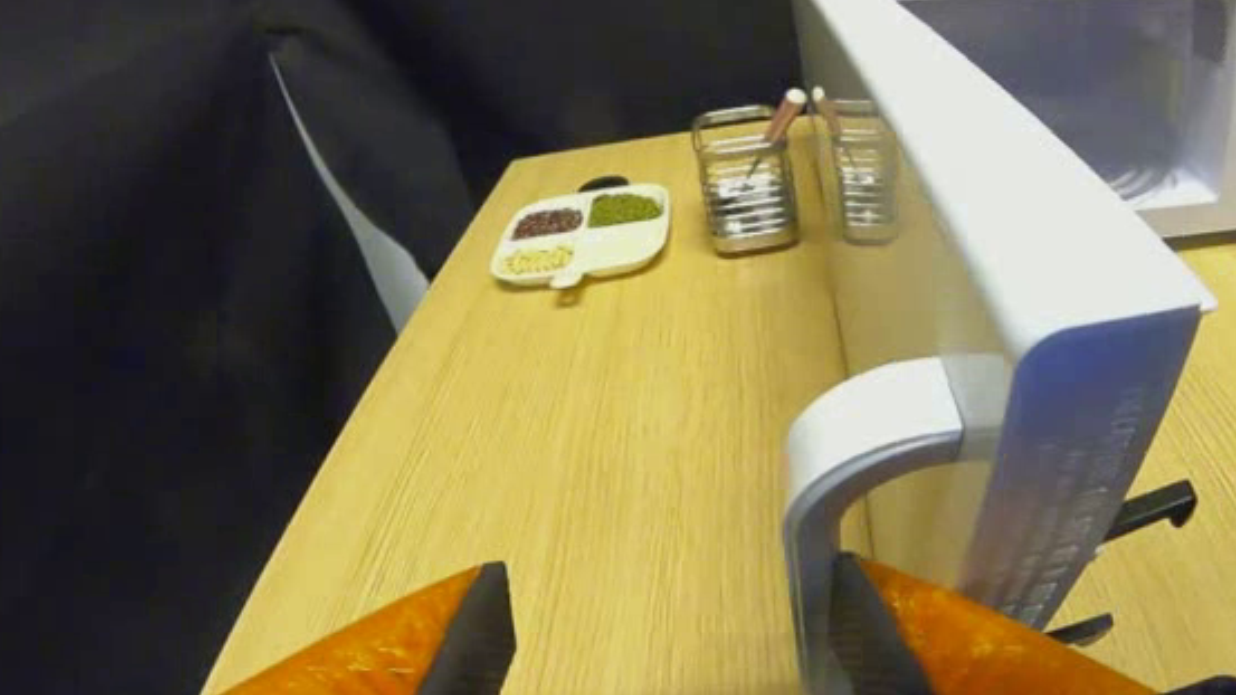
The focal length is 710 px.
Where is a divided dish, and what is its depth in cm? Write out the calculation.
Pixel: (586, 237)
Edges: (491, 259), (669, 212)
Size in pixels = √((669 - 491)² + (259 - 212)²) = 184 px
Actual size ≈ 17.3 cm
Distance = focal length × actual size / size in pixels = 710 × 17.3 / 184 = 66.8 cm
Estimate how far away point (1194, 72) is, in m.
0.388
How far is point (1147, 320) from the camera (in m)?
0.077
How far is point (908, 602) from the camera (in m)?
0.113
